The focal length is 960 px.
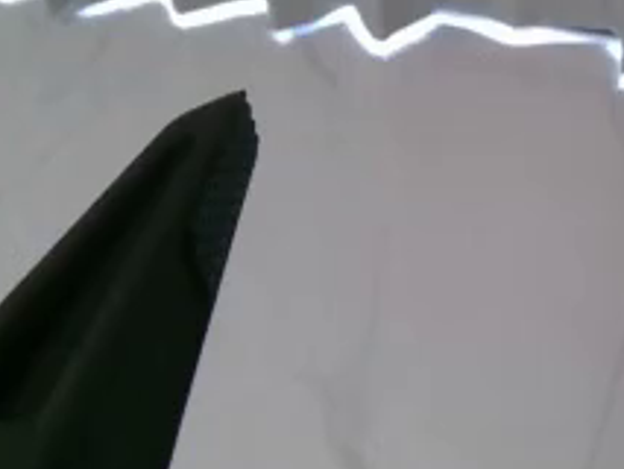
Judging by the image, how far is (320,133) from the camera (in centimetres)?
130.3

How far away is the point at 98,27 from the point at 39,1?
0.462 ft

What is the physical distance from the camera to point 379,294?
1088 millimetres

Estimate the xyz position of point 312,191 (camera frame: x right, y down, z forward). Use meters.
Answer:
(0.006, -0.054, 1.224)

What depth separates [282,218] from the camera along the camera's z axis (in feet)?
3.926

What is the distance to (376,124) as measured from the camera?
4.276 ft

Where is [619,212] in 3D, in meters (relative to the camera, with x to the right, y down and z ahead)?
(0.373, -0.024, 1.124)

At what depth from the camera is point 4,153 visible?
53.77 inches

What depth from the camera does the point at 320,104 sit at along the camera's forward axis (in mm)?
1351

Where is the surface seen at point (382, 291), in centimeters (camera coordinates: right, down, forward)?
(8.3, 6.3, 109.1)

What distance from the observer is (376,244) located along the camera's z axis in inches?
44.88

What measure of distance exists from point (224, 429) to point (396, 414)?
6.62 inches

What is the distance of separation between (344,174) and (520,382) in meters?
0.388

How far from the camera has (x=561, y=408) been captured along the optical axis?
0.942 meters

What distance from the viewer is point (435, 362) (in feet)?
3.313
